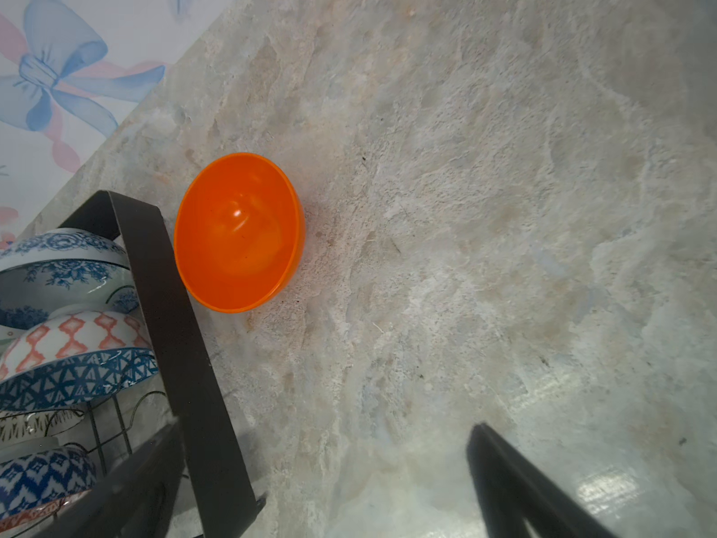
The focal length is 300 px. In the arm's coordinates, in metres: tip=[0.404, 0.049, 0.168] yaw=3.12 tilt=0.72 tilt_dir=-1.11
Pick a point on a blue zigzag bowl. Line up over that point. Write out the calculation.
Blue zigzag bowl: at (11, 490)
Going straight down, the gripper lands at: (394, 369)
Offset right in the image ~ -0.288 m
Offset up in the image ~ -0.088 m
Image right, in the arm's axes = (cos(yaw), sin(yaw)) = (cos(3.12), sin(3.12)) = (-1.000, 0.022)
Image up, in the arm's axes = (-sin(yaw), cos(yaw)) = (-0.022, -1.000)
Move = offset right * image right + offset up * image up = -0.288 * (-1.000, 0.022) + (-0.088) * (-0.022, -1.000) = (0.290, 0.082) m
Goal = tip + move = (0.404, 0.049) + (0.290, 0.082) = (0.694, 0.131) m
Distance to move = sqrt(0.290**2 + 0.082**2) = 0.301 m
Lined up already (within 0.02 m)? 0.301 >= 0.02, so no
